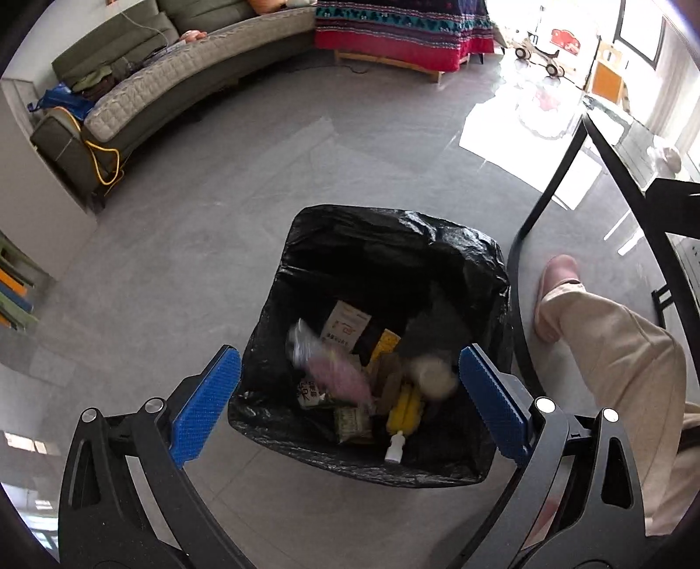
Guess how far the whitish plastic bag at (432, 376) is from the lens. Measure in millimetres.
The depth is 390 mm.
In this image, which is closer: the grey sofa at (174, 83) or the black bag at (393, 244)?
Should be the black bag.
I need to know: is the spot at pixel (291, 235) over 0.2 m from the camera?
Yes
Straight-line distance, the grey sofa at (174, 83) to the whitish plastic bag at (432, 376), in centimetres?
About 142.2 cm, straight-line.
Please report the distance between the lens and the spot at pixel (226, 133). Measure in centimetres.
It's 95.7 cm away.
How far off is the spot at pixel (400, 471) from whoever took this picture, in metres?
It's about 0.229 m away.
